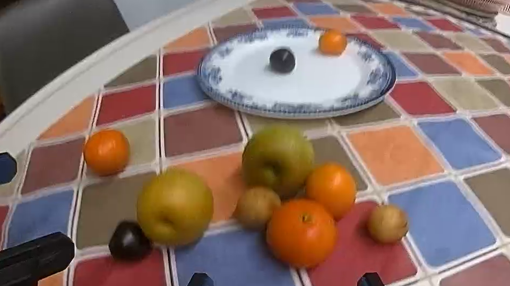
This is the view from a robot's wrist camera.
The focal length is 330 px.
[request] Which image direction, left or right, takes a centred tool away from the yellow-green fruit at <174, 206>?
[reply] Right
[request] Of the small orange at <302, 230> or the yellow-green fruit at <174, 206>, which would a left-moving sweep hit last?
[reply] The yellow-green fruit
